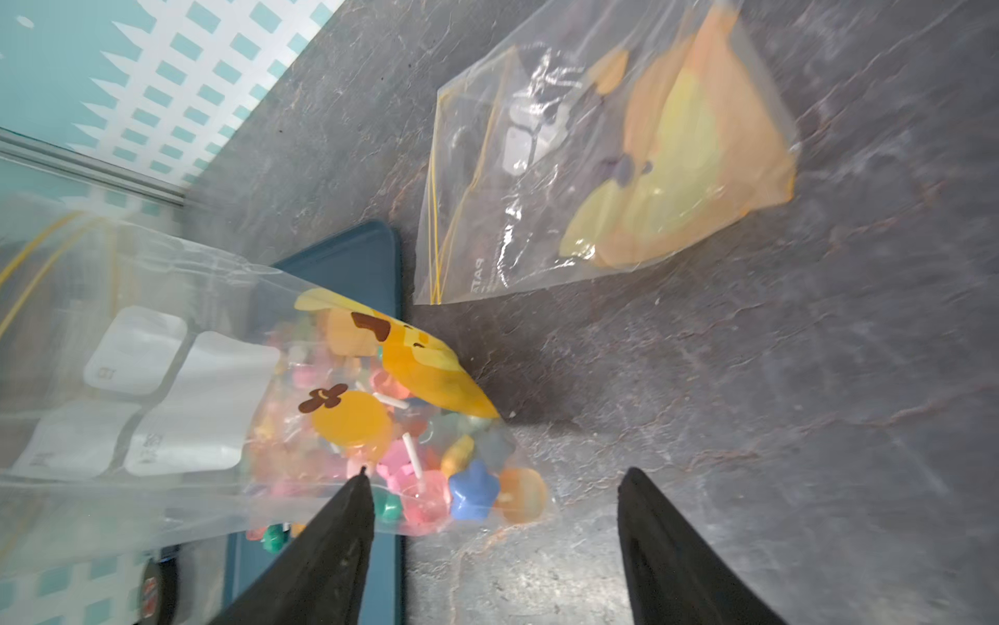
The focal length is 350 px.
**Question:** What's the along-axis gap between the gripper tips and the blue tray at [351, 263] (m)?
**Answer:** 0.260 m

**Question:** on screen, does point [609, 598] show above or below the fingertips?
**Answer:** Below

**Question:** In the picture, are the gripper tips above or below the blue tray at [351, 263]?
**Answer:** Below

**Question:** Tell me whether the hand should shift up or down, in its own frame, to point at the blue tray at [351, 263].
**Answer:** Down

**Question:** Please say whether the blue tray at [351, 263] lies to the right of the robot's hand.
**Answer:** No

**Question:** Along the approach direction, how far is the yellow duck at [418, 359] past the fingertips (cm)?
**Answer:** 8.4 cm

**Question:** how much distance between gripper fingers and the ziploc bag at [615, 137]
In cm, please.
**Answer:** 20.4 cm

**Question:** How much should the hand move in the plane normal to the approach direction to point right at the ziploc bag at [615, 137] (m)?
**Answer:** 0.075 m right / 0.076 m up

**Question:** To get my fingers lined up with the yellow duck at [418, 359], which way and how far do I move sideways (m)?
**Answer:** 0.038 m left

